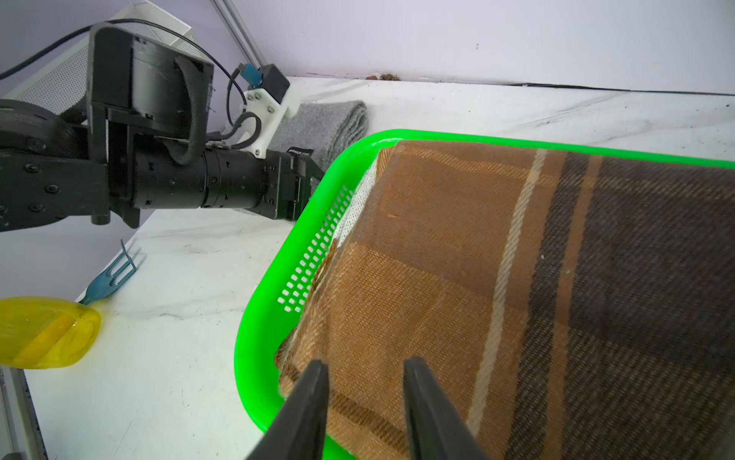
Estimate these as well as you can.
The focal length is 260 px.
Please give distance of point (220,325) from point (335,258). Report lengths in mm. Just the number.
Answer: 248
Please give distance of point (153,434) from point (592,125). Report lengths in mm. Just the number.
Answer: 620
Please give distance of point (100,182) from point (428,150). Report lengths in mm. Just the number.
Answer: 234
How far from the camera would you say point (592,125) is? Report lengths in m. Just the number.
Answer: 0.31
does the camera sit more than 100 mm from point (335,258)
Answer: Yes
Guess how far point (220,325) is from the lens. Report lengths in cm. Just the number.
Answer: 34
